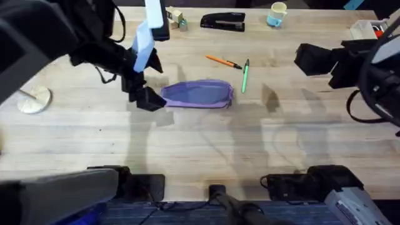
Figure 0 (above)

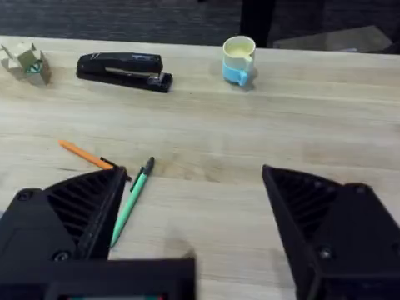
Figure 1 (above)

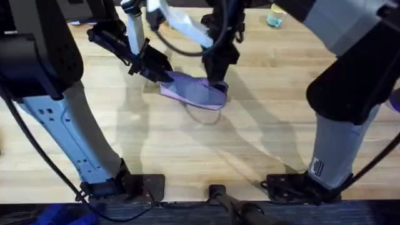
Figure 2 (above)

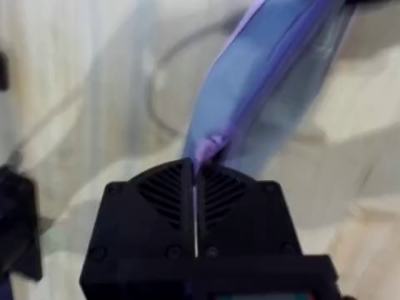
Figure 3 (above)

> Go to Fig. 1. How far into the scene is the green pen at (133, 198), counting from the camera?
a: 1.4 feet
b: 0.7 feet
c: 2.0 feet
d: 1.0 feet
a
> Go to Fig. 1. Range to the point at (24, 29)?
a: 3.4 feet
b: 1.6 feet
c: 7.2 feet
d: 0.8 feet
c
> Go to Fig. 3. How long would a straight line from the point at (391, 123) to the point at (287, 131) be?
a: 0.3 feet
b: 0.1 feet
a
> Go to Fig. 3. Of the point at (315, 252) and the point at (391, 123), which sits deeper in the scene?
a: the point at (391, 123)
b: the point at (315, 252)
b
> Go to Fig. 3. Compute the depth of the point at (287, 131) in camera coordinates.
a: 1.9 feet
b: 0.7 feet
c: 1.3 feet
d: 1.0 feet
d
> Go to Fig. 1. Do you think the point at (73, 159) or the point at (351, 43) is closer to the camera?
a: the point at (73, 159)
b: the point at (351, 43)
a
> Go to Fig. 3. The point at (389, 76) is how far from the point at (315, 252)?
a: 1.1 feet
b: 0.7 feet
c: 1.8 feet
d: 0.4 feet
b
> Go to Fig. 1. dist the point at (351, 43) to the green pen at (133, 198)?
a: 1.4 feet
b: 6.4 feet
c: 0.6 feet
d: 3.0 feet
b
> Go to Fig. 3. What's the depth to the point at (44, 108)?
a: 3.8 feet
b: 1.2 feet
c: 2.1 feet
b
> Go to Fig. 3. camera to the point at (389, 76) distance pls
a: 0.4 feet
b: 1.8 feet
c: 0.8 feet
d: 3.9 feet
c
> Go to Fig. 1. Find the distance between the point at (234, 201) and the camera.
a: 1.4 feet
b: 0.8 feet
a
